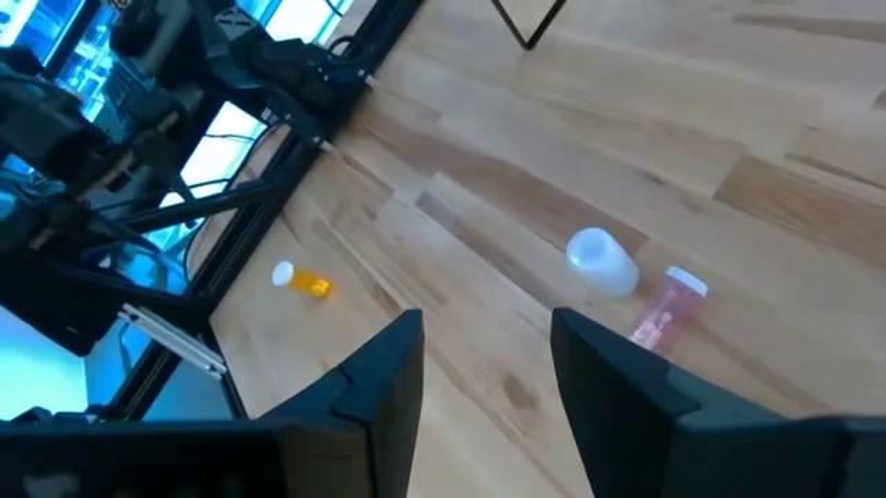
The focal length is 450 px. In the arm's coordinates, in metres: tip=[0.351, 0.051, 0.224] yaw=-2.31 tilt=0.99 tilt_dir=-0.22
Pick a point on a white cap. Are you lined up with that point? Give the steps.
White cap: pixel (679, 274)
Going straight down, the gripper lands at: (695, 411)
Error right in the image: about 0.013 m (as if seen from straight overhead; perspective puts the point's pixel left of the landing spot)
Error up in the image: about 0.081 m
Image right, in the arm's axes = (cos(yaw), sin(yaw)) = (cos(-2.31), sin(-2.31)) = (-0.674, -0.739)
Image up, in the arm's axes = (-sin(yaw), cos(yaw)) = (0.739, -0.674)
Move = error right * image right + error up * image up = 0.013 * (-0.674, -0.739) + 0.081 * (0.739, -0.674) = (0.051, -0.064) m
Goal = tip + move = (0.351, 0.051) + (0.051, -0.064) = (0.402, -0.013) m
Distance to move = sqrt(0.051^2 + (-0.064)^2) = 0.082 m
Lined up (within 0.02 m)? 0.082 >= 0.02, so no
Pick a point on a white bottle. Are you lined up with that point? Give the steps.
White bottle: pixel (601, 262)
Going straight down, the gripper lands at: (695, 411)
Error right in the image: about -0.023 m
Error up in the image: about 0.085 m
Image right, in the arm's axes = (cos(yaw), sin(yaw)) = (cos(-2.31), sin(-2.31)) = (-0.674, -0.739)
Image up, in the arm's axes = (-sin(yaw), cos(yaw)) = (0.739, -0.674)
Move = error right * image right + error up * image up = -0.023 * (-0.674, -0.739) + 0.085 * (0.739, -0.674) = (0.078, -0.040) m
Goal = tip + move = (0.351, 0.051) + (0.078, -0.040) = (0.429, 0.011) m
Distance to move = sqrt(0.078^2 + (-0.040)^2) = 0.088 m
Lined up (within 0.02 m)? 0.088 >= 0.02, so no
